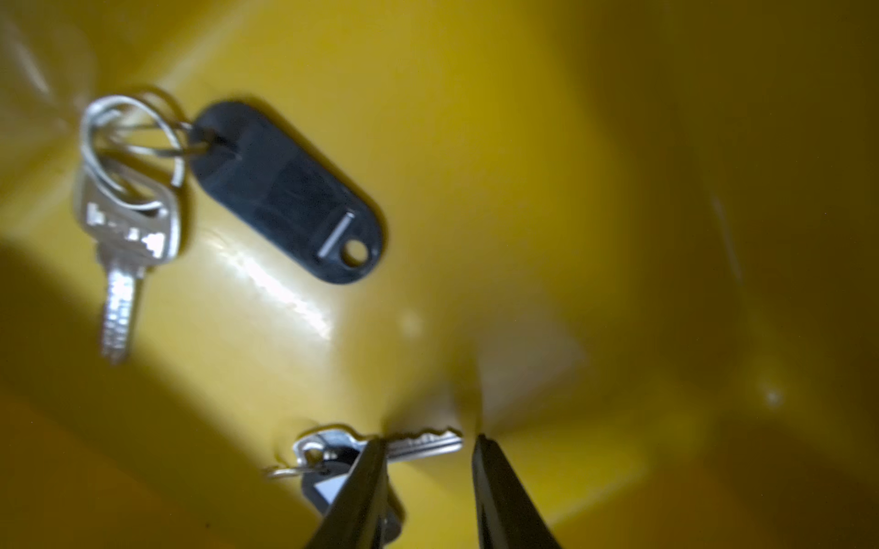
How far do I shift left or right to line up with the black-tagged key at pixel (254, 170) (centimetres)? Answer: 4.2 centimetres left.
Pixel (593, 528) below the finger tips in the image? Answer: Yes.
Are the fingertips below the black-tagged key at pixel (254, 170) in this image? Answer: Yes.
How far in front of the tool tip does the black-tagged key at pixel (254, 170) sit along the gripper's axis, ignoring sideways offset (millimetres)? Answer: Roughly 12 millimetres.
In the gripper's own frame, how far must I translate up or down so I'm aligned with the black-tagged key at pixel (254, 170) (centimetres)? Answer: 7.6 centimetres up.
